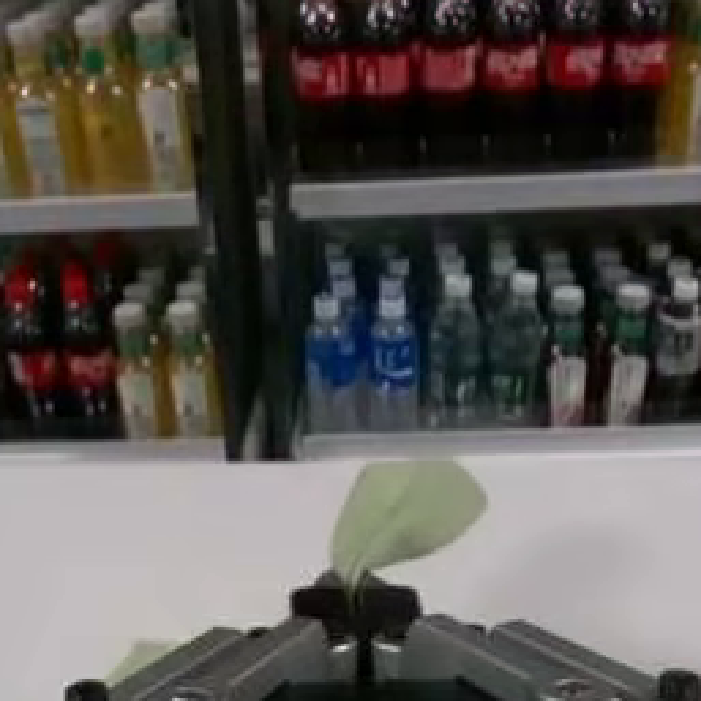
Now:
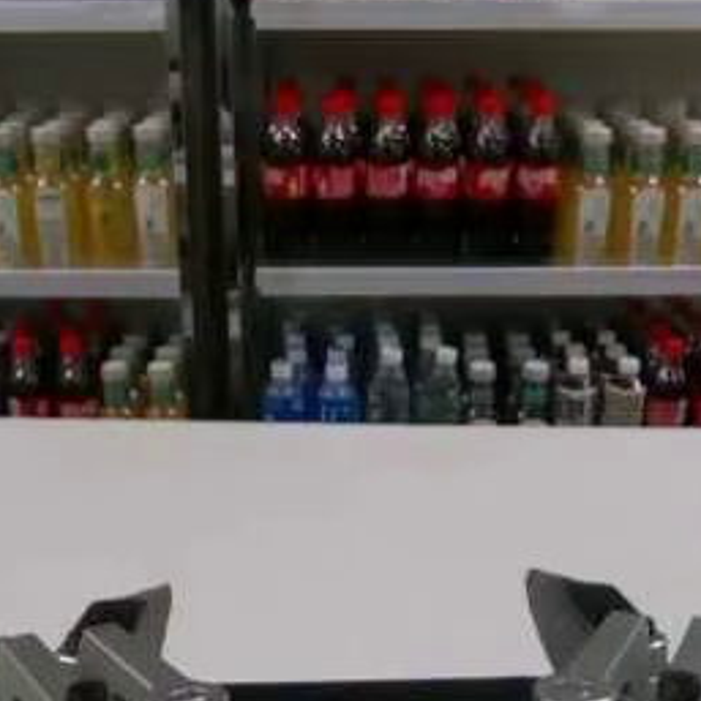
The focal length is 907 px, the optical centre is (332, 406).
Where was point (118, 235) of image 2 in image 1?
[122, 154]
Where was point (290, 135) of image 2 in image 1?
[326, 15]
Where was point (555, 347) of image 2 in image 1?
[652, 264]
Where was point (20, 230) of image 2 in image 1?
[4, 153]
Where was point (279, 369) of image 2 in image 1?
[323, 306]
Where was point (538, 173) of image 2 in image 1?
[641, 49]
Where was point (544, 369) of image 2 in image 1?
[643, 295]
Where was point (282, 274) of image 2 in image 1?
[322, 192]
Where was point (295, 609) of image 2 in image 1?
out of view
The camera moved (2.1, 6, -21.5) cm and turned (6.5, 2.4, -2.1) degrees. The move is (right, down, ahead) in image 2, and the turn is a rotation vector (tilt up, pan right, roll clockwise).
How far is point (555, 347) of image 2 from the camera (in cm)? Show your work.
Same point in image 1: (652, 264)
Lens distortion: small
With the camera's turn undone = (652, 264) rotated by (-6.5, -2.4, 2.1) degrees = (610, 380)
Shift in x = 610 - 555 = 55 px
Pixels from centre = 610 - 332 = 278 px
Depth = (focal length * move right - pixels from centre * move ahead) / shift = (907 * 2.1 - 278 * (-21.5)) / 55 = (1904.7 - (-5977)) / 55 = 7881.7 / 55 = 143.3 cm
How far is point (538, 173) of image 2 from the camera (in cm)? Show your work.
Same point in image 1: (641, 49)
Lens distortion: small
With the camera's turn undone = (641, 49) rotated by (-6.5, -2.4, 2.1) degrees = (599, 177)
Shift in x = 599 - 538 = 61 px
Pixels from centre = 599 - 332 = 267 px
Depth = (focal length * move right - pixels from centre * move ahead) / shift = (907 * 2.1 - 267 * (-21.5)) / 61 = (1904.7 - (-5740.5)) / 61 = 7645.2 / 61 = 125.3 cm
